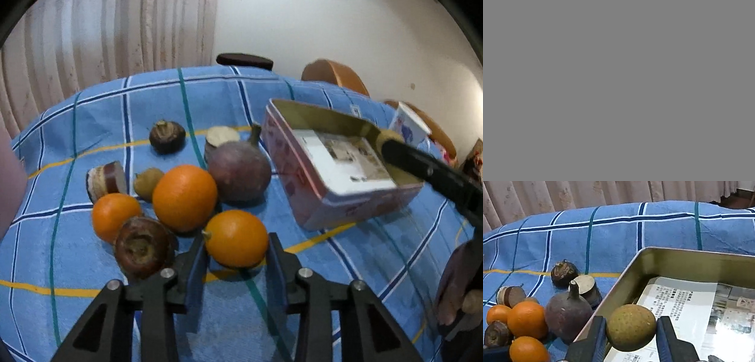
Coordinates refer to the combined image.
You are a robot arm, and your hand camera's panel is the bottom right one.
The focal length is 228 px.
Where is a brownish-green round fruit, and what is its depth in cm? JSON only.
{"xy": [631, 326], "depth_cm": 11.1}
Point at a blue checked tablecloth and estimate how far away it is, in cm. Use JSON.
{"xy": [664, 224], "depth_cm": 29.0}
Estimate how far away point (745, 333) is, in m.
0.186
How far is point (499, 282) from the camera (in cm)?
34.8
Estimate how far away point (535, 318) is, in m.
0.218
